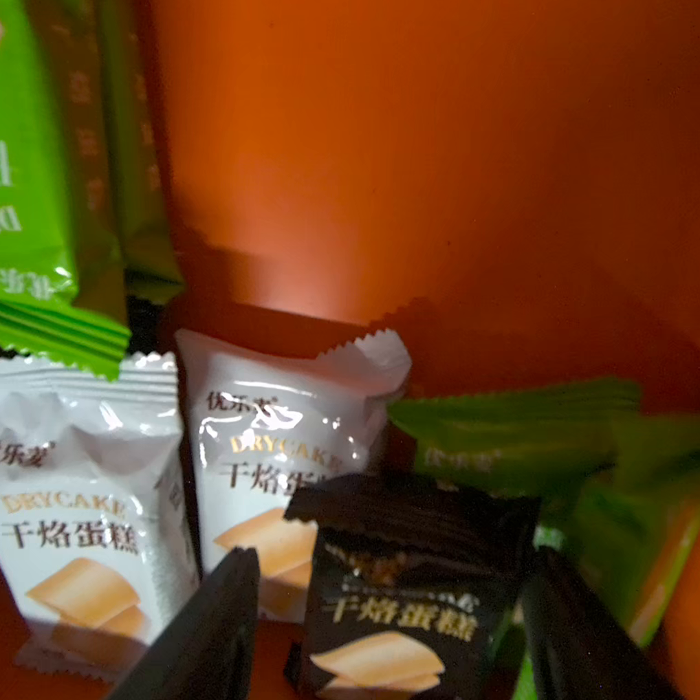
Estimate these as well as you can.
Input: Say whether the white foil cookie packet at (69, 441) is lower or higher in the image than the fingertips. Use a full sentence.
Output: The white foil cookie packet at (69, 441) is higher in the image.
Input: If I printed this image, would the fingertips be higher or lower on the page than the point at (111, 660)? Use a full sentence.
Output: In the image, the fingertips appear higher than the point at (111, 660).
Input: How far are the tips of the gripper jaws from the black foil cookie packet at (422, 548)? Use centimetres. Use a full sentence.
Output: Measured from the fingertips, the black foil cookie packet at (422, 548) is 1.4 centimetres away.
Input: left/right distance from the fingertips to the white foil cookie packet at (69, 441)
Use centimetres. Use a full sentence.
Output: The side offset from the fingertips to the white foil cookie packet at (69, 441) works out to 6.7 centimetres to the left.
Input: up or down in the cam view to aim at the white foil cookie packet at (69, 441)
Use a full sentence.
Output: From the wrist cam's viewpoint, getting the tool on the white foil cookie packet at (69, 441) means going up.
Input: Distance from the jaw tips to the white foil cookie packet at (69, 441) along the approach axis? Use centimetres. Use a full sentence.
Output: Measured along the approach axis, the fingertips are short of the white foil cookie packet at (69, 441) by 1.2 centimetres.
